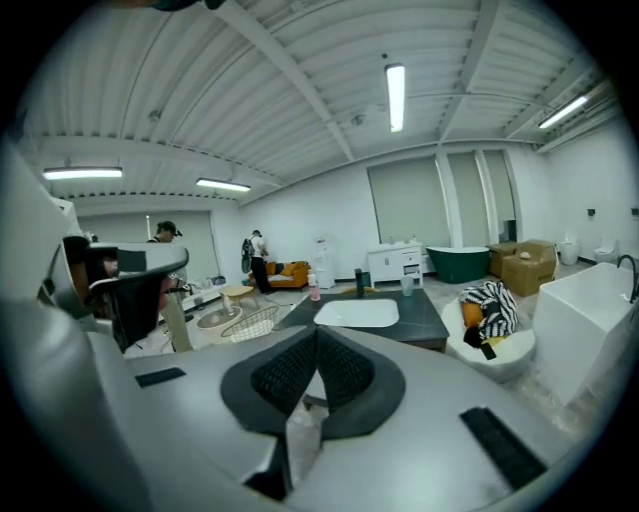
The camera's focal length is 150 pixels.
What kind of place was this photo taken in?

It is a large white indoor room with bathroom fixtures, like a showroom or studio.

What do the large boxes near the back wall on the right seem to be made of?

Cardboard

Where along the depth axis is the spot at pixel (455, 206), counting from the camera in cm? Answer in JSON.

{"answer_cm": 234}

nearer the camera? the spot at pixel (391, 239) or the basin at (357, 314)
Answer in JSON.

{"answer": "basin at (357, 314)"}

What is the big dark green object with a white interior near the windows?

A bathtub

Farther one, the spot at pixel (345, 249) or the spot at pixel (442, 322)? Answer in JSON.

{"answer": "spot at pixel (345, 249)"}

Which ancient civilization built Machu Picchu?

The Inca

